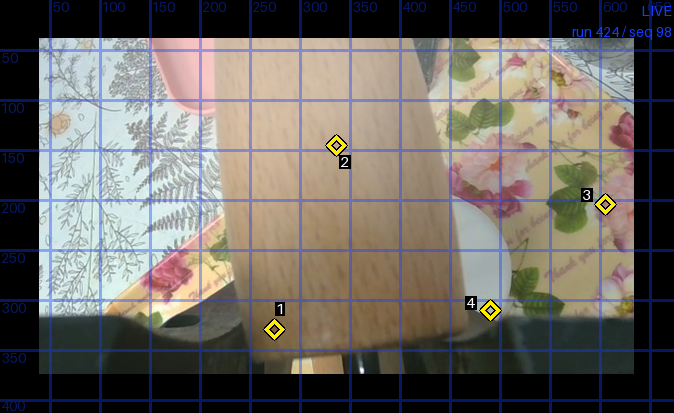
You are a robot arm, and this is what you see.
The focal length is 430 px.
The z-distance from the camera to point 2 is 65 mm.
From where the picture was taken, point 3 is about 205 mm away.
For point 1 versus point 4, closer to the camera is point 1.
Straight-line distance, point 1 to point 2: 29 mm.
